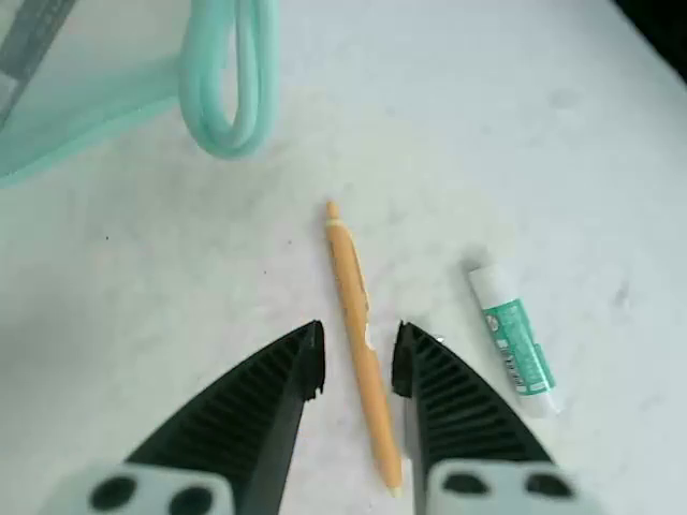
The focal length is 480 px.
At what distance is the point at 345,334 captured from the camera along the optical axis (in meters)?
0.240

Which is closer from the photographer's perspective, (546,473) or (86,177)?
(546,473)

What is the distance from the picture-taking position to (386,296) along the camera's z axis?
0.818 ft

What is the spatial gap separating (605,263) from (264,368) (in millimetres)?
250

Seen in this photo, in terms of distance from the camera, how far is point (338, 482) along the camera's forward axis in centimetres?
22.3

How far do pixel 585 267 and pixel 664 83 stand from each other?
0.528ft

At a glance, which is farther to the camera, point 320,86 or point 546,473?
point 320,86

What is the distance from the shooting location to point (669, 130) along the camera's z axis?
1.088ft

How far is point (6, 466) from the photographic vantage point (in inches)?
7.48

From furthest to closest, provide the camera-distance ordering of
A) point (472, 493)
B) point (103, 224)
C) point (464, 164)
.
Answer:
point (464, 164) → point (103, 224) → point (472, 493)

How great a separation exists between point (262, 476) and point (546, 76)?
1.028ft

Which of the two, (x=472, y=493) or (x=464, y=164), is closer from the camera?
(x=472, y=493)

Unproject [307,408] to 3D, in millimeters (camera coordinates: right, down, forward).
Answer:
(-22, 70, 226)

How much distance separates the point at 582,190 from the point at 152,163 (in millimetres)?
248

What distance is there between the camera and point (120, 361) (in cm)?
21.0

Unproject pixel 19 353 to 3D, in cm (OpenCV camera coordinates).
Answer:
(-13.8, 4.0, 20.0)

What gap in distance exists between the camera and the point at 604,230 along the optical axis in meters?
0.298

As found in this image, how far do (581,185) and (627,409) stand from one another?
13.4 centimetres

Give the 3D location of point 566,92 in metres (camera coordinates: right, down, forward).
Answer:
(0.138, -0.108, 0.317)

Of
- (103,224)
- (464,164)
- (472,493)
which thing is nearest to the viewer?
(472,493)

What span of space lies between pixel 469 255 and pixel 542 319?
54mm

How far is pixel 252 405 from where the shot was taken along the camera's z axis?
0.098 metres

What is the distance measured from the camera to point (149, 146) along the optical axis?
237mm
